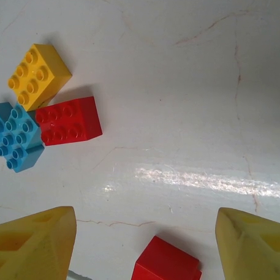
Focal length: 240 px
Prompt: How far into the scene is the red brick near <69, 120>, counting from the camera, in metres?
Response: 0.182

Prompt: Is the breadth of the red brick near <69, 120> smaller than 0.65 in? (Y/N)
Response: N.

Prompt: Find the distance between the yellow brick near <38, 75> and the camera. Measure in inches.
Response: 7.2

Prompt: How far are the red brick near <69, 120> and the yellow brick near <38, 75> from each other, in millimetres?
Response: 43

